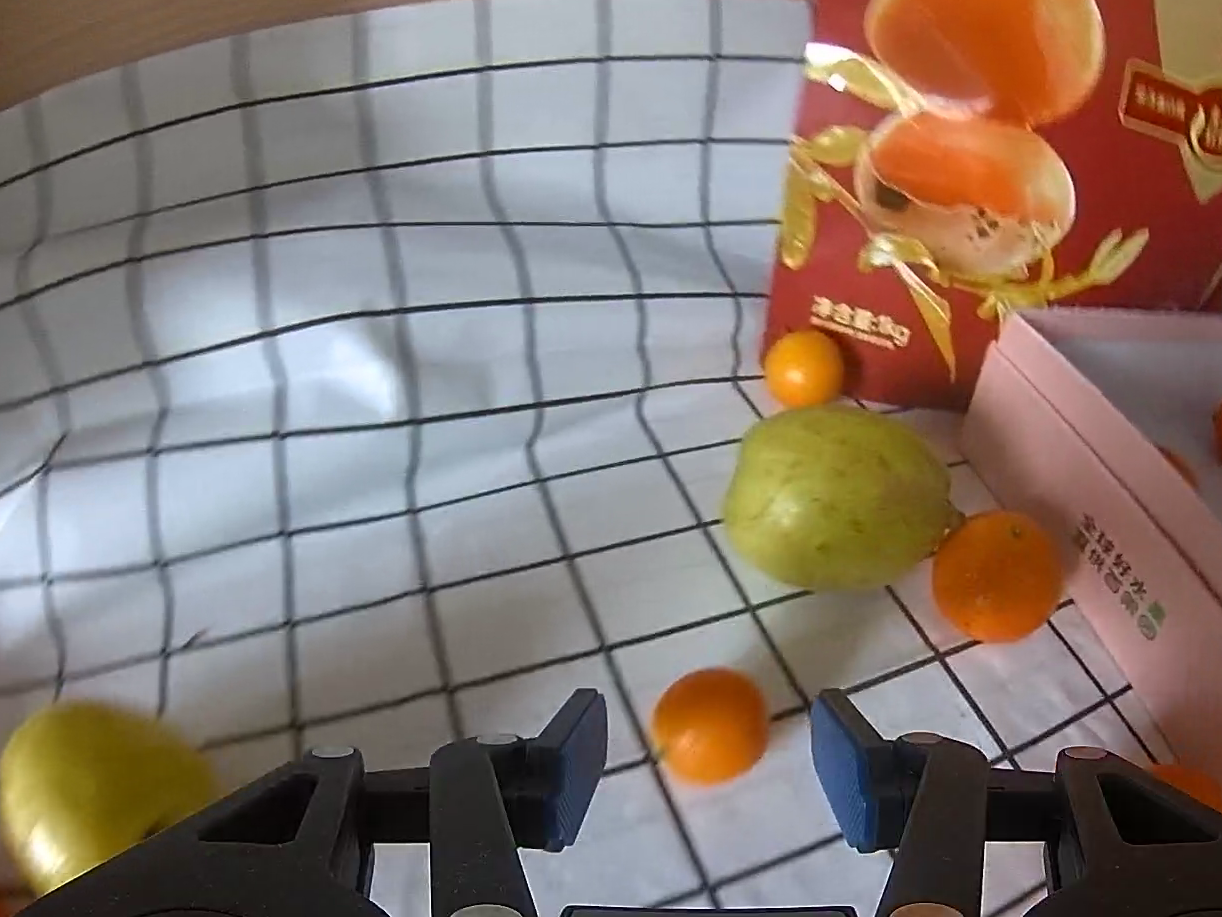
Please work out how wide the small orange at pixel x=711, y=726 is. Tell me briefly. Answer: About 0.030 meters, judging by the image.
narrower than 0.09 meters, the green pear? Answer: Yes
Please report the distance between the lens and the small orange at pixel x=711, y=726. Tell me briefly. Answer: Around 0.173 meters.
Depth-wise, which is further back, the box or the tiny orange at pixel x=804, y=366? Answer in a sentence. Answer: The tiny orange is further away.
How far from the camera would you say the mandarin is? Answer in a sentence. Answer: I'd say 0.211 meters.
